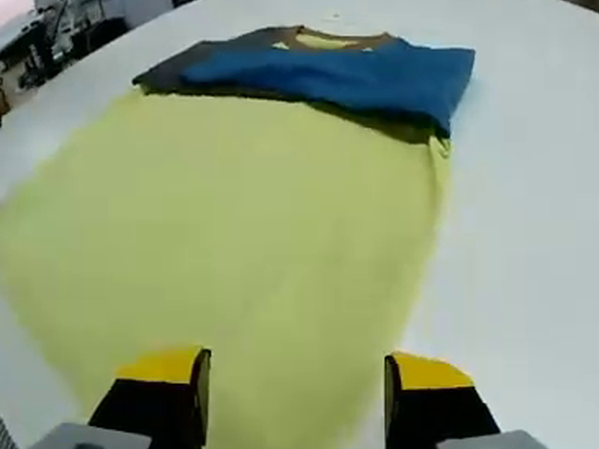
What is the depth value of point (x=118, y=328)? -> approximately 180 millimeters
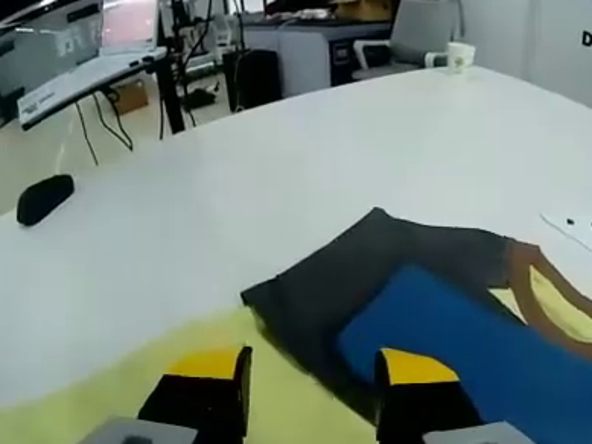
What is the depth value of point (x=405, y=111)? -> approximately 331 millimeters
